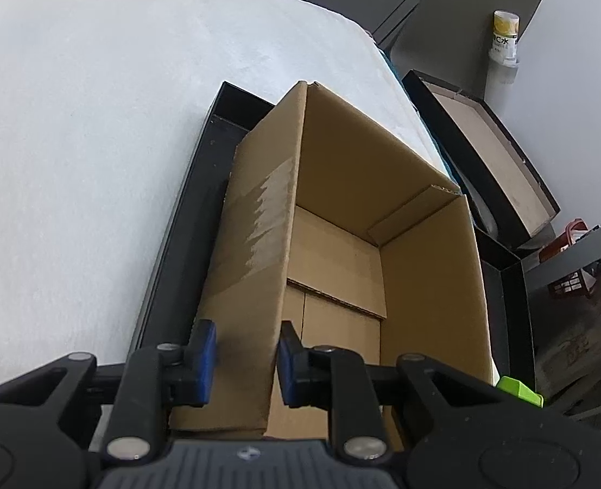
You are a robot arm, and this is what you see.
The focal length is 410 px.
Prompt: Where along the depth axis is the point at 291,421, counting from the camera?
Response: ~21.0 cm

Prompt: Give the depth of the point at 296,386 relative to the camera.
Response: ~10.0 cm

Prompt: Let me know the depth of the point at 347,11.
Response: ~127.6 cm

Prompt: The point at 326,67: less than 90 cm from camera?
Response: yes

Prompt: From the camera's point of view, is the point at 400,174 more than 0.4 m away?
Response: no

